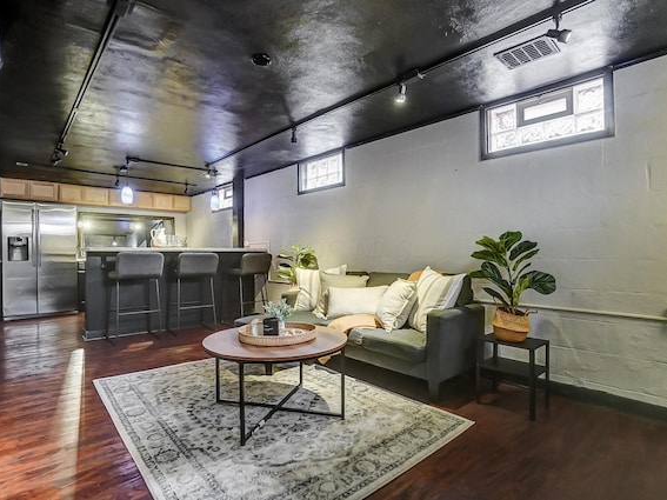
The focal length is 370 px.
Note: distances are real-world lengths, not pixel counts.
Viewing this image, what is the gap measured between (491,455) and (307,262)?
331 cm

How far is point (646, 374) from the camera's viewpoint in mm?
2436

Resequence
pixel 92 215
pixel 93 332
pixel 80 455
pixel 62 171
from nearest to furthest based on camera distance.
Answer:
1. pixel 80 455
2. pixel 93 332
3. pixel 62 171
4. pixel 92 215

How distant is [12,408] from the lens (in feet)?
8.42

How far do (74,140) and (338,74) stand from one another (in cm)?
339

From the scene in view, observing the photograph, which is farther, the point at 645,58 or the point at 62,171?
the point at 62,171

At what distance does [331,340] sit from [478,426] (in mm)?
1039

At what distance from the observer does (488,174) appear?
10.6 feet

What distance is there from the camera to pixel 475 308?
300cm

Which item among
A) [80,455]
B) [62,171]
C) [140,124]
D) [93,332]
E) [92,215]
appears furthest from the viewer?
[92,215]

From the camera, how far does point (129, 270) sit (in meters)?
4.47

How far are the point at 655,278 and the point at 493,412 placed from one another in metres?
1.37

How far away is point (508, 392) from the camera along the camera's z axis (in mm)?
2842

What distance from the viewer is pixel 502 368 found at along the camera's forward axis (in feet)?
8.40

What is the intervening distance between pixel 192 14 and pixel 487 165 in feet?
8.22

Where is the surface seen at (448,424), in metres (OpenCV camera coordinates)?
(0.71, 1.07, 2.28)

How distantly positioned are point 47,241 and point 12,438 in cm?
510

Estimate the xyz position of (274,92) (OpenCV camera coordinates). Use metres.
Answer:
(-0.48, -1.29, 3.05)

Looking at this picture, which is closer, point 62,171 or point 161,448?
point 161,448

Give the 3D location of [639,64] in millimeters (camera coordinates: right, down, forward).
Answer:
(2045, -1242, 2466)

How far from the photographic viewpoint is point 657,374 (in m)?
2.40

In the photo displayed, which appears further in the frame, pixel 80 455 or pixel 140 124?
pixel 140 124

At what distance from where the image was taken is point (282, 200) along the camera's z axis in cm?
568
